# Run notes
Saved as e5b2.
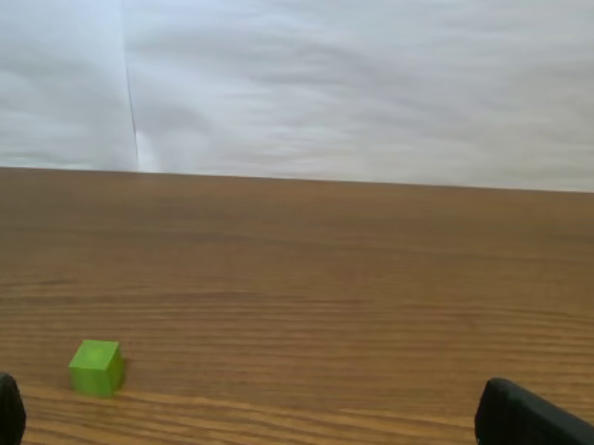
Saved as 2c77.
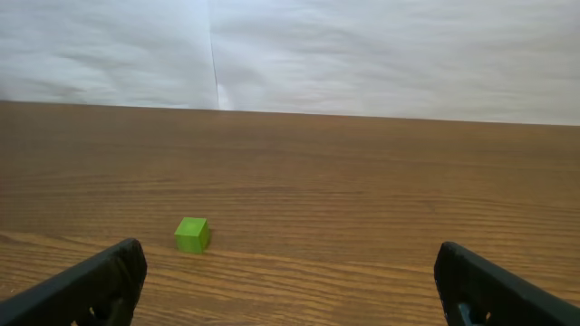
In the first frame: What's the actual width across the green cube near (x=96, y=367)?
0.04 m
